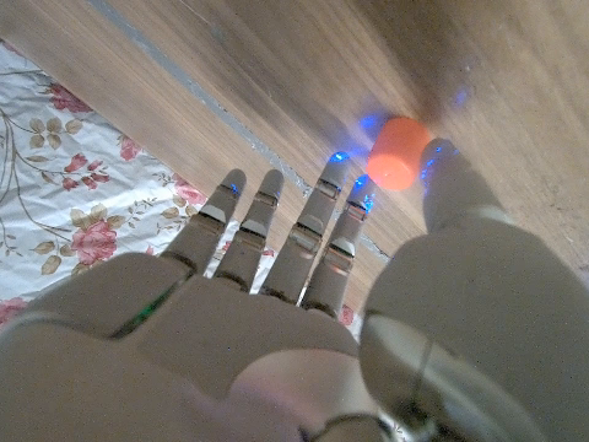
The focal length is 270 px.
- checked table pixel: Checked table not visible
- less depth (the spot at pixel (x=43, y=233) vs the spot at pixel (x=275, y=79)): The spot at pixel (x=275, y=79)
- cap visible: True
